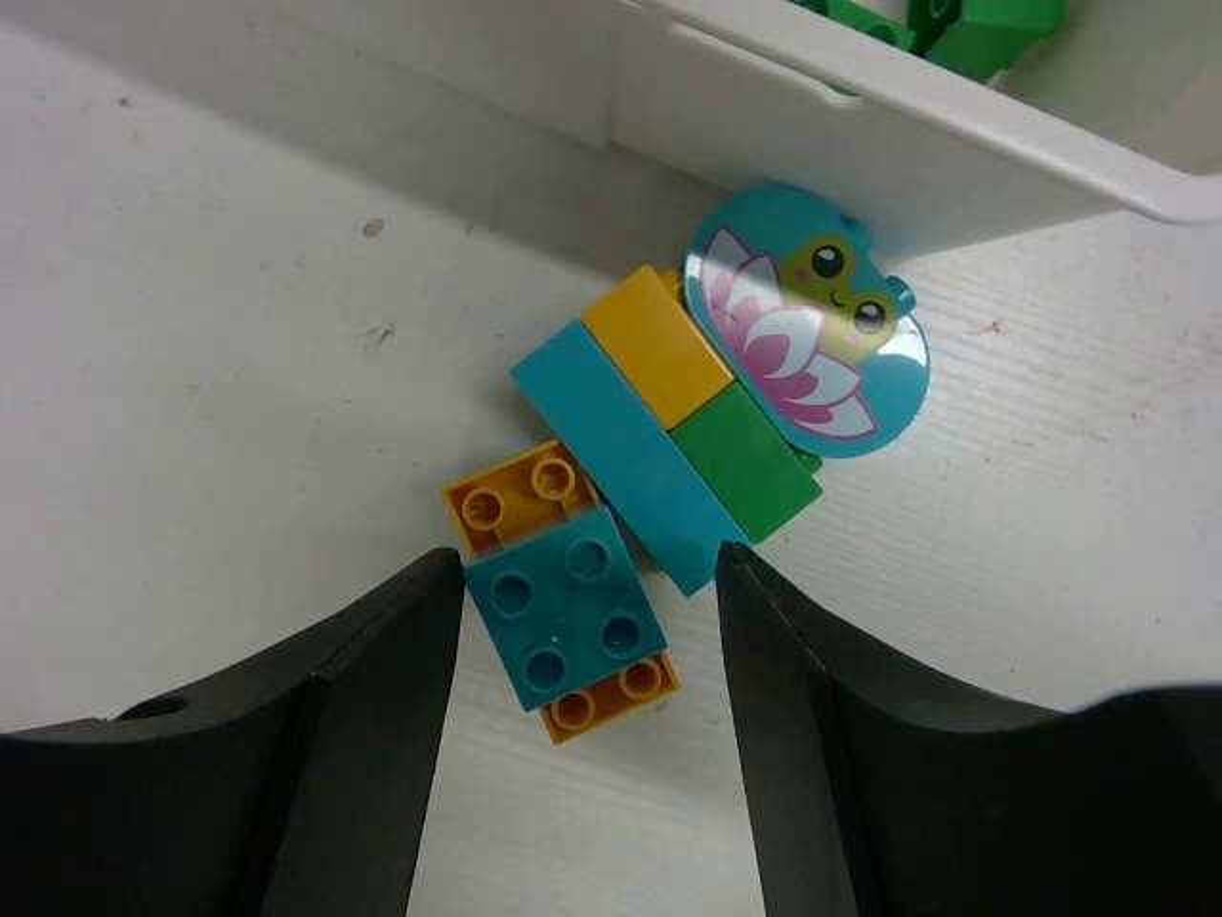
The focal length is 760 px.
Input: With respect to the green lego at (732, 444), what is the relative position of the yellow lego at (638, 323) along the camera's left/right, up/down and forward/back axes? [m]
Output: 0.020 meters to the left, 0.026 meters up, 0.002 meters back
Input: Is the width of the yellow lego at (638, 323) under 0.03 meters? Answer yes or no.
Output: yes
Input: Is the green lego at (732, 444) small enough across to fit between gripper fingers set to 0.03 meters? Answer yes or no.
Output: yes
